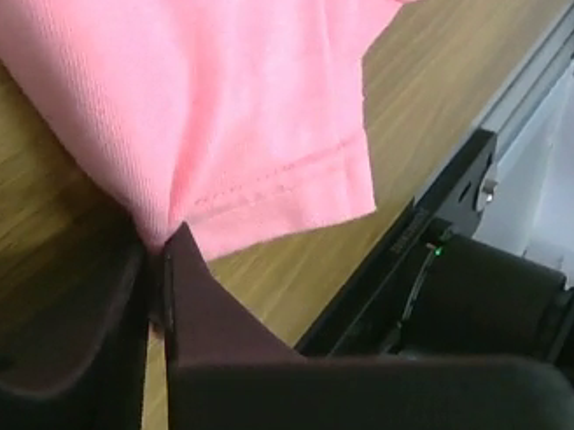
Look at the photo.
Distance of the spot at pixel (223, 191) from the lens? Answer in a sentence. Along the camera's viewing axis, the spot at pixel (223, 191) is 15.6 centimetres out.
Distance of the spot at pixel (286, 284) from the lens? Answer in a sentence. Along the camera's viewing axis, the spot at pixel (286, 284) is 23.1 centimetres out.
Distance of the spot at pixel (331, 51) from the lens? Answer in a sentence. Along the camera's viewing axis, the spot at pixel (331, 51) is 17.0 centimetres out.
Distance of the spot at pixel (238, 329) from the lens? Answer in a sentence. Along the camera's viewing axis, the spot at pixel (238, 329) is 9.0 centimetres out.
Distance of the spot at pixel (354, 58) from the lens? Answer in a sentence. Along the camera's viewing axis, the spot at pixel (354, 58) is 17.9 centimetres out.
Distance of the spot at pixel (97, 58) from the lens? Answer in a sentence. Along the camera's viewing axis, the spot at pixel (97, 58) is 10.8 centimetres out.
